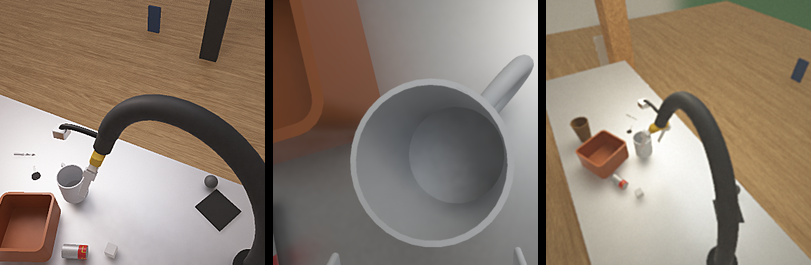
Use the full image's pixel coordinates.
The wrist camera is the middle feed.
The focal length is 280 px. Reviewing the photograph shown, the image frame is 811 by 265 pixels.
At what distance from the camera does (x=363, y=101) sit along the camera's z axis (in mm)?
204

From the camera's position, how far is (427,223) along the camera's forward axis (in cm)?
15.7

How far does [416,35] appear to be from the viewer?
0.750ft

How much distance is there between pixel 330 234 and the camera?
0.247 metres

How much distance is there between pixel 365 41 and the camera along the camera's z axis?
0.241 m

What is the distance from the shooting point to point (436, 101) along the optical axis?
0.183 metres

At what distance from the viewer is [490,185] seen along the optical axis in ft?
0.663

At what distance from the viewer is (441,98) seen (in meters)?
0.172

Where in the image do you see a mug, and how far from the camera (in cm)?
(437, 157), 21.6 cm
